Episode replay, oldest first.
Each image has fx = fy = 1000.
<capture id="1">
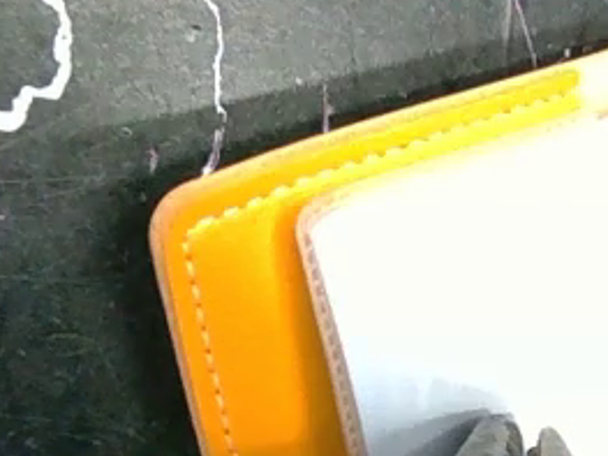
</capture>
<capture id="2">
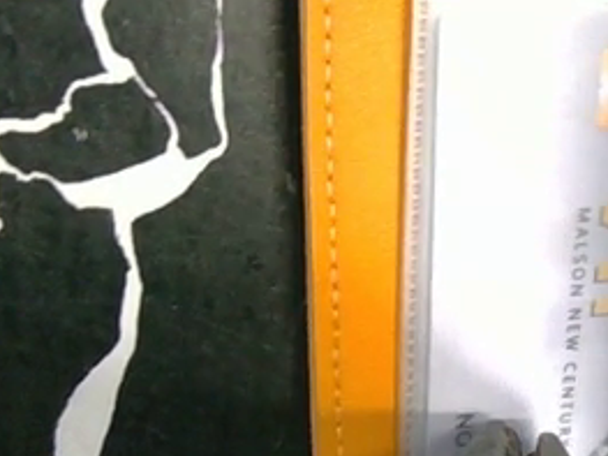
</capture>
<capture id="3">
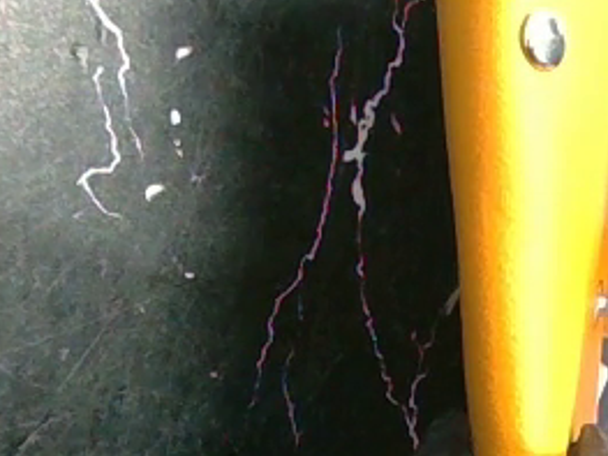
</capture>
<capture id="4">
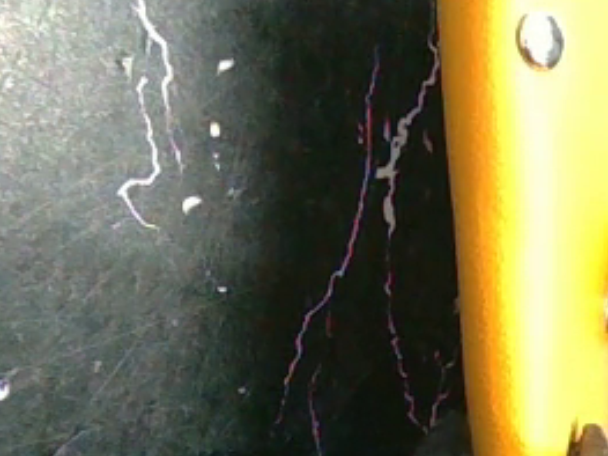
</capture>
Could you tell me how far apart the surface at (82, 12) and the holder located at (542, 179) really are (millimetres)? ~51mm
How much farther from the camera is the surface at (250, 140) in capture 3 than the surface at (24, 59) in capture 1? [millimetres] 25mm
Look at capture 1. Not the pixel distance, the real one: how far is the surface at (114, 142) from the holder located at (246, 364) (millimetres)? ~30mm
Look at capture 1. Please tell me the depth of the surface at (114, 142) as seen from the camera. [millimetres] ~116mm
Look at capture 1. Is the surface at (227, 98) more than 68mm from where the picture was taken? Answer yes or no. Yes
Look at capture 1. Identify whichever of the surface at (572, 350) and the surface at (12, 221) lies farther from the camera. The surface at (572, 350)
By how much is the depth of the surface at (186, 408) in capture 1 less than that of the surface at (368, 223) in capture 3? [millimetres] 22mm
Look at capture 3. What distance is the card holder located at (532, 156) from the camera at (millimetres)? ~107mm
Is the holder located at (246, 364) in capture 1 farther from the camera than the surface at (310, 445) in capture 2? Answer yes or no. No
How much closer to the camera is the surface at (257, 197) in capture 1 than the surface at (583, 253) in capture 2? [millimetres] 20mm
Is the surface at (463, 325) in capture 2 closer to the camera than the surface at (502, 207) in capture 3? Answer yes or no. No
